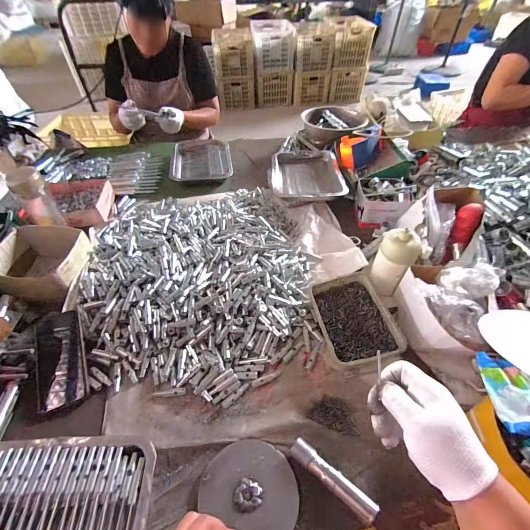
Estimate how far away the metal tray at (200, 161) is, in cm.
98.0
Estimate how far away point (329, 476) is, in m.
0.376
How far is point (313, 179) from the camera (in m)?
0.802
